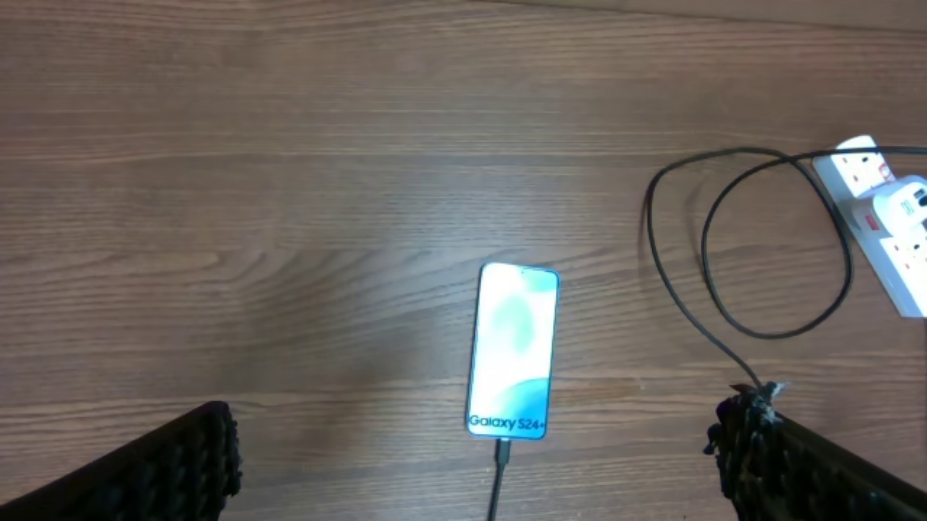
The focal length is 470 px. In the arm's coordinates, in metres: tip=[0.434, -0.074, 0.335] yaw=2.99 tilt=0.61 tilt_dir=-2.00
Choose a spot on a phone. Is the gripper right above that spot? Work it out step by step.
Phone: pixel (519, 288)
Where the gripper would land: (392, 343)
Gap right in the picture ≈ 0.116 m
Gap up in the picture ≈ 0.052 m
Picture right, in the arm's axes = (cos(yaw), sin(yaw)) = (cos(2.99), sin(2.99)) = (-0.989, 0.151)
Picture up, in the arm's axes = (-sin(yaw), cos(yaw)) = (-0.151, -0.989)
Move = gap right * picture right + gap up * picture up = 0.116 * (-0.989, 0.151) + 0.052 * (-0.151, -0.989) = (-0.123, -0.034) m
Goal = tip + move = (0.434, -0.074) + (-0.123, -0.034) = (0.311, -0.108) m
Length of the move = sqrt((-0.123)^2 + (-0.034)^2) = 0.128 m
Lined up (within 0.02 m)? 0.128 >= 0.02, so no
